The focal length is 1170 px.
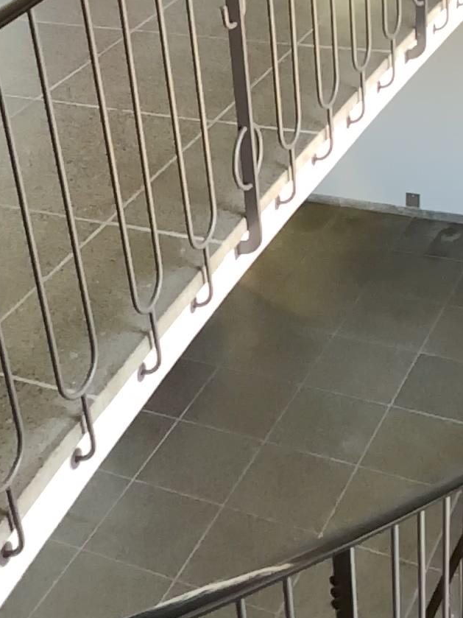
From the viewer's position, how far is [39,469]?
2.43 meters

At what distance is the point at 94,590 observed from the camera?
2.69m

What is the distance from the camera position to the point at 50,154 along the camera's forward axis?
7.15ft

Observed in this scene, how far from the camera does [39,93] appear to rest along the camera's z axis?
2.22m

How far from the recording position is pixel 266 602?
2.08 m

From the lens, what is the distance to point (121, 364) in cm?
269
